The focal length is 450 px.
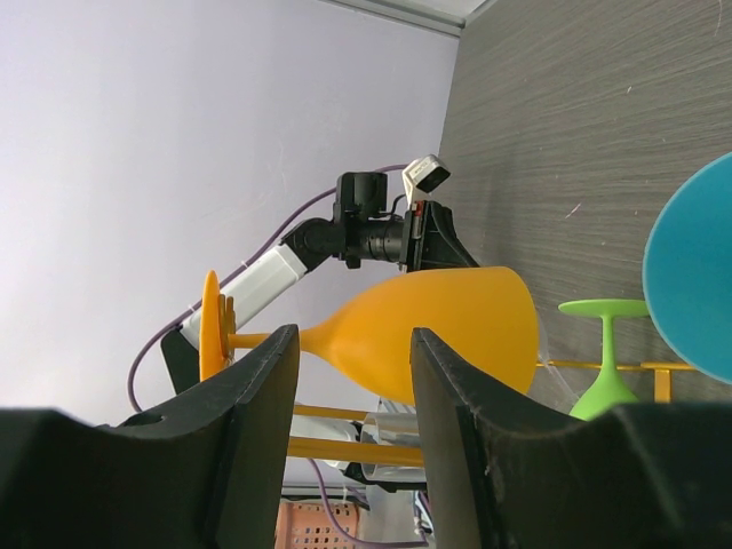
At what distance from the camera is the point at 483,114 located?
2.339 ft

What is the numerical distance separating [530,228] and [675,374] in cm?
25.0

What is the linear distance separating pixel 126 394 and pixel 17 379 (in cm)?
19.1

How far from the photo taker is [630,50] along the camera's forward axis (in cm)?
42.9

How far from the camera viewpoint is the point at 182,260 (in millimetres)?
861

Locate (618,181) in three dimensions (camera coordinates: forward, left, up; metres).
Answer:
(0.423, -0.245, 0.094)

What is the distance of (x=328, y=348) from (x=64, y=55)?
828 mm

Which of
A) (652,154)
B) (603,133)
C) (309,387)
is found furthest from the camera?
(309,387)

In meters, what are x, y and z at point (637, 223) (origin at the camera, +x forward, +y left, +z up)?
(0.396, -0.247, 0.050)

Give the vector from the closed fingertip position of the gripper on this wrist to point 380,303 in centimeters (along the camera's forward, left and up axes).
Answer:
(9.2, -1.3, 0.5)

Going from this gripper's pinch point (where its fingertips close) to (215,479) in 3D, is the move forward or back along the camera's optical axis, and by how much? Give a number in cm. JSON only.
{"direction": "back", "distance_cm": 8.5}

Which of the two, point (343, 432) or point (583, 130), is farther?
point (343, 432)

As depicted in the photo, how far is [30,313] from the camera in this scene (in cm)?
82.0

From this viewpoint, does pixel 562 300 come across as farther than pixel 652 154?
Yes

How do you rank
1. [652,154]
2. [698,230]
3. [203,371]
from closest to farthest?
[698,230], [203,371], [652,154]

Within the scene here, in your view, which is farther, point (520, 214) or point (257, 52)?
point (257, 52)

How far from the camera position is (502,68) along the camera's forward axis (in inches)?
26.39

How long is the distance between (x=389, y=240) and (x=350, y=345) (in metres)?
0.37

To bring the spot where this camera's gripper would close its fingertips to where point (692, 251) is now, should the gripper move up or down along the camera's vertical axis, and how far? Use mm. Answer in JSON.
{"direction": "up", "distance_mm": 30}

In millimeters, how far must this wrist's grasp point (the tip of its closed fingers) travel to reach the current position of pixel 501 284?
123

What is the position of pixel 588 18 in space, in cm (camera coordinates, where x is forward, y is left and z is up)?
(49.5, -25.4, 29.0)

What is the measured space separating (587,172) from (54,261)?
87.2 centimetres

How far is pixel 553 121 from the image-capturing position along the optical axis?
535 millimetres

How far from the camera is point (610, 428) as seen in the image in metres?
0.04

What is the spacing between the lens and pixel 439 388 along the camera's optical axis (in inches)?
3.68

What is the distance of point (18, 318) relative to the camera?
2.681 feet

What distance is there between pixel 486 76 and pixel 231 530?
0.78 m
